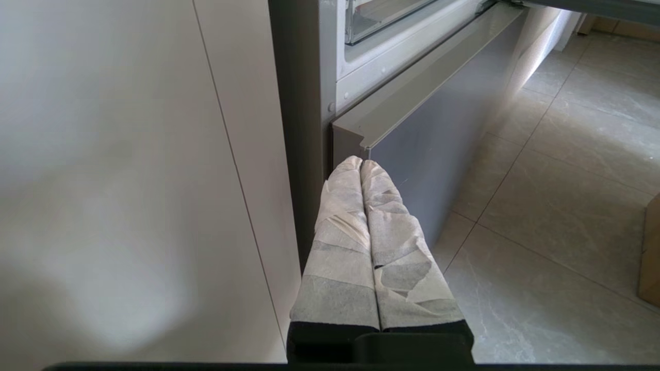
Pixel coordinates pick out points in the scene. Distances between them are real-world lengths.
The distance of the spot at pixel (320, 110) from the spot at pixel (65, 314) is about 26.2 cm.
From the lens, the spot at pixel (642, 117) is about 164.1 cm away.
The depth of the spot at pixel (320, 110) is 34.1 cm.
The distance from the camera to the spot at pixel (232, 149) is 28.5 cm.
